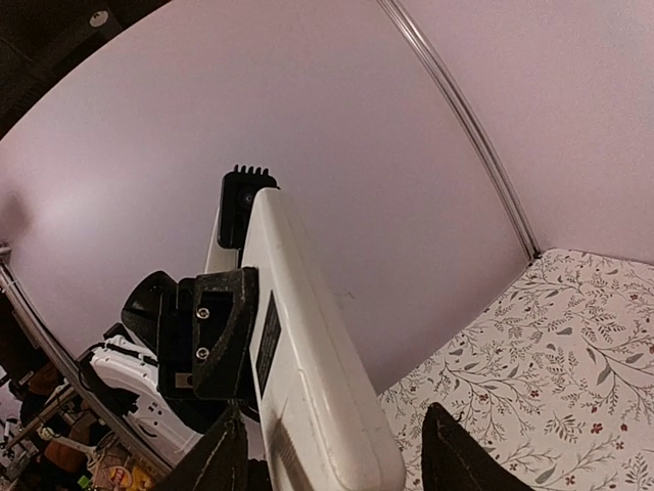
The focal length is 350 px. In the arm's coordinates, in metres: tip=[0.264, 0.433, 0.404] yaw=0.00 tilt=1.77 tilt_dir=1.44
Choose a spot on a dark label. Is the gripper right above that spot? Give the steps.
Dark label: at (271, 335)
Going straight down, the gripper lands at: (333, 422)
Gap right in the picture ≈ -0.002 m
Gap up in the picture ≈ 0.011 m
Picture right, in the arm's axes = (cos(yaw), sin(yaw)) = (cos(0.00), sin(0.00)) = (1.000, 0.000)
Picture up, in the arm's axes = (-sin(yaw), cos(yaw)) = (0.000, 1.000)
Move = gap right × picture right + gap up × picture up = -0.002 × (1.000, 0.000) + 0.011 × (0.000, 1.000) = (-0.002, 0.011) m
New position = tip + move = (0.264, 0.433) + (-0.002, 0.011) = (0.262, 0.444) m
Length of the move = √((-0.002)² + 0.011²) = 0.011 m
Lined up (within 0.02 m)? 0.011 < 0.02, so yes
